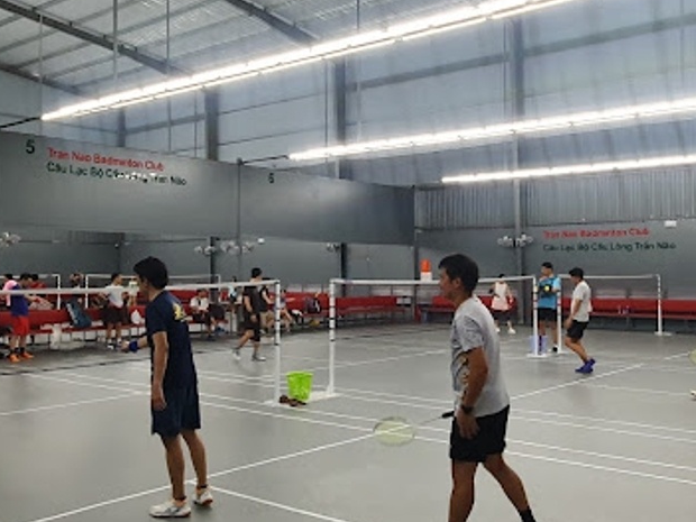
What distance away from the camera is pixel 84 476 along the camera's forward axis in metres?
7.05

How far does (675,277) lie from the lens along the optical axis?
988 inches

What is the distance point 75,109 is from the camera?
16.6 m

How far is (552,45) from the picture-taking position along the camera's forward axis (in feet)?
83.4

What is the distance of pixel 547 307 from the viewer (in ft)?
56.9

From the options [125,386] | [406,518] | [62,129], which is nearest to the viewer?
[406,518]

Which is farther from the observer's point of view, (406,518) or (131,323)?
(131,323)

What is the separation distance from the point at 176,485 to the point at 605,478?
3828 millimetres

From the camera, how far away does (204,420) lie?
974cm

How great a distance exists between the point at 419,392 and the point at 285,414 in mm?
2791

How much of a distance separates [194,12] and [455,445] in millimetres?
24429

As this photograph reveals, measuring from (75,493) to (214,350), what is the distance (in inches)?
482

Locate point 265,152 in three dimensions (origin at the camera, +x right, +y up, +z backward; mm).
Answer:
(-3438, 4521, -31235)

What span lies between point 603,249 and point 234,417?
63.9ft

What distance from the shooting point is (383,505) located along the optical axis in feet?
20.5

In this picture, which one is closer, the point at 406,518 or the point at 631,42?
the point at 406,518

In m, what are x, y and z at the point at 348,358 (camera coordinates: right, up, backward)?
(-0.01, -2.14, -17.07)

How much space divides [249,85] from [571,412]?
24150mm

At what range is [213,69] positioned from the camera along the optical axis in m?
14.5

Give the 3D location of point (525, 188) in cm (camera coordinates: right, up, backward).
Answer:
(642, 268, -2797)

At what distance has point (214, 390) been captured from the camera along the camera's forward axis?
12326 millimetres

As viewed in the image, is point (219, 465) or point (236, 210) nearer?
point (219, 465)

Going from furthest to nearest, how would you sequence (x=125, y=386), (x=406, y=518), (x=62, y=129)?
(x=62, y=129) > (x=125, y=386) > (x=406, y=518)
